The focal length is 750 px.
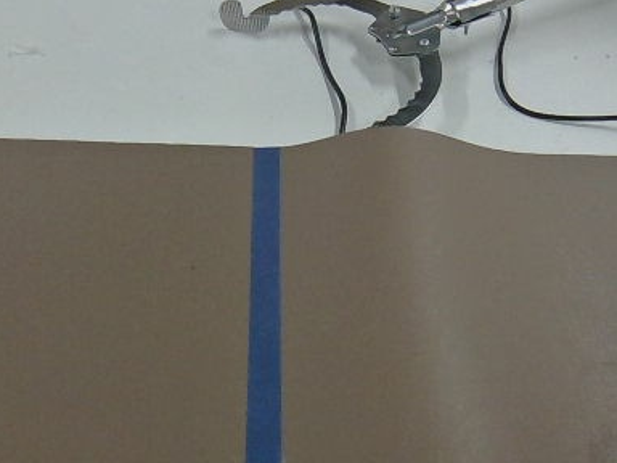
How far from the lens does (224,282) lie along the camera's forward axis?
0.247m

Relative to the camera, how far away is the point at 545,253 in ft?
0.866

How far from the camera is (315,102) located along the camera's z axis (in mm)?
477

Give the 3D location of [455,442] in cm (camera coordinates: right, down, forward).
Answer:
(4.3, 6.1, 21.3)

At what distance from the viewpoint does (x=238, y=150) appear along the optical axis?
0.949ft

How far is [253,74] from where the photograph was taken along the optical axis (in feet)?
1.611

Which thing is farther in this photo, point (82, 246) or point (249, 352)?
point (82, 246)

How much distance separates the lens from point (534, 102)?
0.492m

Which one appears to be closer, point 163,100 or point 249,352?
point 249,352

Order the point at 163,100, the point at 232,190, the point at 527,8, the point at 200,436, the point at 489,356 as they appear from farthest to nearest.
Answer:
1. the point at 527,8
2. the point at 163,100
3. the point at 232,190
4. the point at 489,356
5. the point at 200,436

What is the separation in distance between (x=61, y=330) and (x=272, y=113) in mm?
263

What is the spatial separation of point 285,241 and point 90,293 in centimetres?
6.7

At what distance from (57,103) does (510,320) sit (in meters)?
0.325

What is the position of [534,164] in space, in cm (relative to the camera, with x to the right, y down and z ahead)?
(8.9, -2.6, 29.4)

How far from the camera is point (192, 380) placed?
22.3cm

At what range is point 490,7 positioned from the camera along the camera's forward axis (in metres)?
0.508

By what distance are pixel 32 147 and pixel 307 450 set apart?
0.522 feet

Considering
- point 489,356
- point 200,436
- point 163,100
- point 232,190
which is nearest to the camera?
point 200,436

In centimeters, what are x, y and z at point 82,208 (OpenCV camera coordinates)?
(-8.0, -0.8, 26.6)

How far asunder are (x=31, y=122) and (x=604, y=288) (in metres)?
0.338

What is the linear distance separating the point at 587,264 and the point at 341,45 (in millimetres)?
300

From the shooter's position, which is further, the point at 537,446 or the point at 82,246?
the point at 82,246

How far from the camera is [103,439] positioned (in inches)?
8.23
